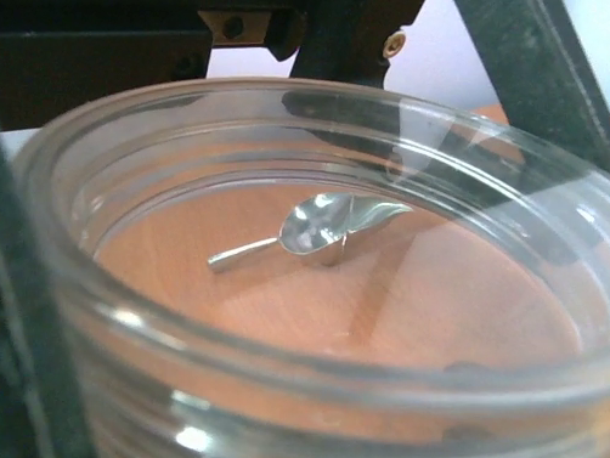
In this image, the depth of point <105, 74> is roughly 8.9 cm.
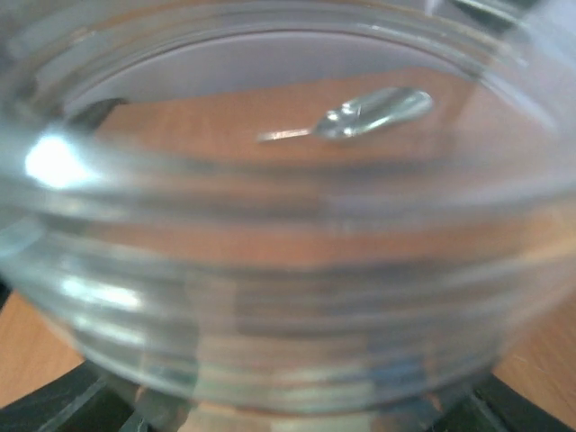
In this image, the depth of point <19, 348> is roughly 22.2 cm.
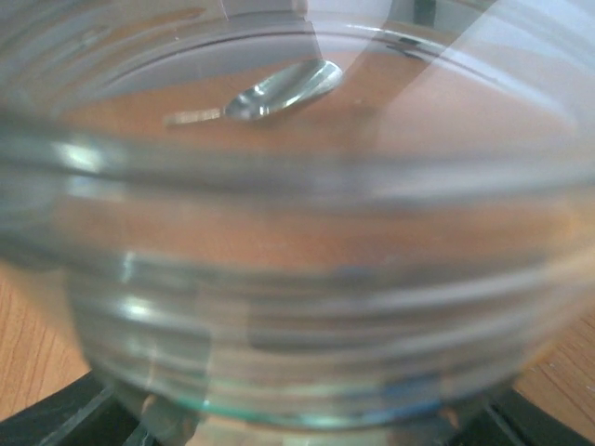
In this image, the depth of point <112, 118> is roughly 38.7 cm.
